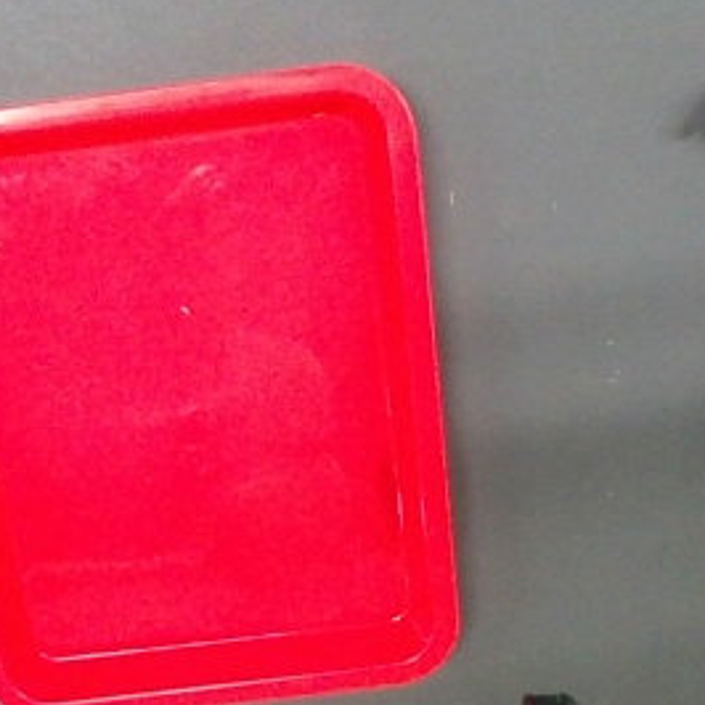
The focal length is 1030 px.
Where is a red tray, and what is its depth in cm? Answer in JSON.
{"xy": [160, 292], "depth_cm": 53.2}
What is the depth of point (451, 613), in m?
0.568
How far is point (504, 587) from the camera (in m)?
0.582
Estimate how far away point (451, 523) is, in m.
0.567
